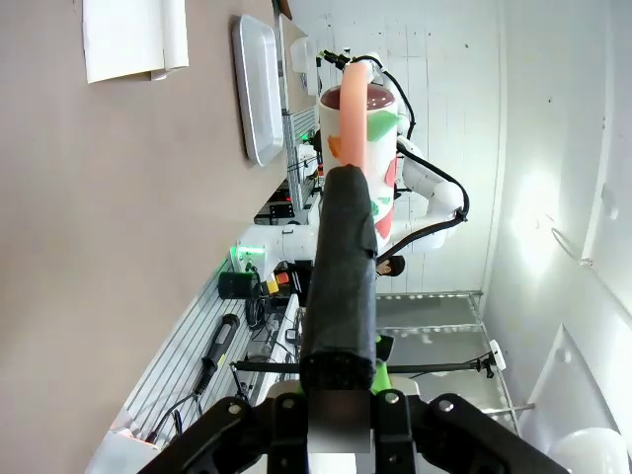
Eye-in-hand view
Q1. Now find how far the spot at (562, 14) is from the spot at (93, 305). Measure in meters. Leave out the unit.
A1. 3.31

Q2. Depth estimate for the spot at (93, 305), please. Measure in meters. Leave out the unit.
A2. 0.29

Q3. does the spot at (85, 314) sit closer to the lens than the spot at (450, 124) does
Yes or no?
A3. yes

Q4. Which would the camera see as farther away: the spot at (590, 358) or the spot at (495, 171)?
A4. spot at (495, 171)

